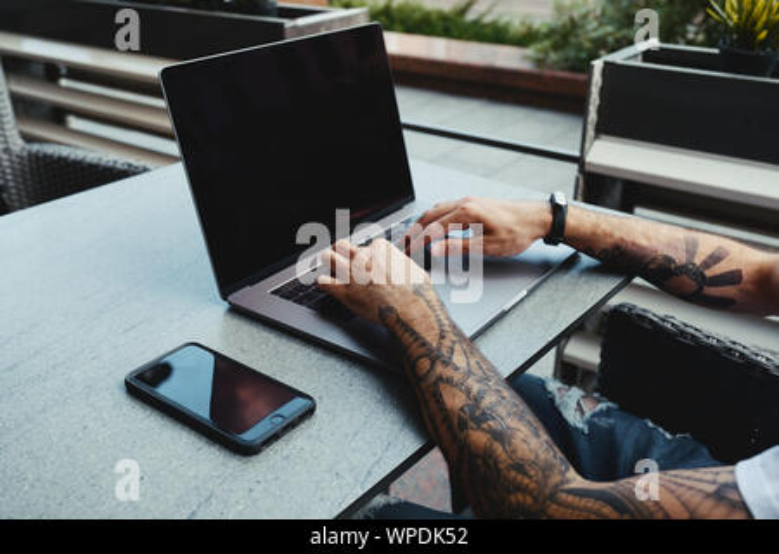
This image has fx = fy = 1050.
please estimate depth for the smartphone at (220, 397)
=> 34.5 inches
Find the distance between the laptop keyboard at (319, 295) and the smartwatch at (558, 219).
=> 10.8 inches
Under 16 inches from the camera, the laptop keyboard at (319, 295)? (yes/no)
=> no
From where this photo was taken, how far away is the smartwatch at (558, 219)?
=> 43.5 inches
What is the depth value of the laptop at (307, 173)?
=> 42.5 inches
